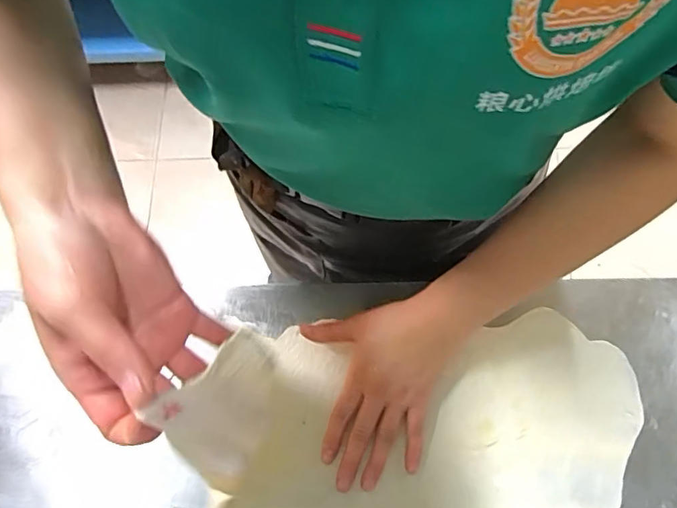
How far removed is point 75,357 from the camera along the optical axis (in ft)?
0.82

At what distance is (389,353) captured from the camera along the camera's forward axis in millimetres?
424

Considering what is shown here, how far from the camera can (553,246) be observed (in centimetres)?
35.7

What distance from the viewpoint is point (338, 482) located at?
419 millimetres

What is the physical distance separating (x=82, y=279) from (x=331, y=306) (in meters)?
0.28

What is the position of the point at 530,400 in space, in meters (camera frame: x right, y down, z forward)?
(0.177, 0.134, 0.430)

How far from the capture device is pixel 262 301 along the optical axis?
0.50 m

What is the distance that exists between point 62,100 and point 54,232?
0.09 metres

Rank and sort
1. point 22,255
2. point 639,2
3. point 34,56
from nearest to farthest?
point 639,2 < point 22,255 < point 34,56

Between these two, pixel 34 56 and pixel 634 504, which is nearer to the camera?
pixel 34 56

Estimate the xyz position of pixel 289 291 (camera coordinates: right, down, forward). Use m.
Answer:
(-0.047, 0.041, 0.505)

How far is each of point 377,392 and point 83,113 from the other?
11.54 inches

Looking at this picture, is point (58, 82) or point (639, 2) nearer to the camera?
point (639, 2)

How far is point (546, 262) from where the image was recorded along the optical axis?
0.36m

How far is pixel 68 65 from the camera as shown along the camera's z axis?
319 mm

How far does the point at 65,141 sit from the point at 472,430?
1.224 ft

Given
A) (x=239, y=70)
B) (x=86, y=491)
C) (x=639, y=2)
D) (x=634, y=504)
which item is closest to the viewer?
(x=639, y=2)

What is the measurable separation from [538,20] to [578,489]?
0.39 m

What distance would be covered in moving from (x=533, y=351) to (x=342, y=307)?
0.615 ft

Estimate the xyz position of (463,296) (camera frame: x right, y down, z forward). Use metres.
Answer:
(0.103, 0.037, 0.400)

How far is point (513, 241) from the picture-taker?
37.5 cm

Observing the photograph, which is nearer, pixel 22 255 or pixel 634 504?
pixel 22 255

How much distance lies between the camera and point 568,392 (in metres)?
0.42
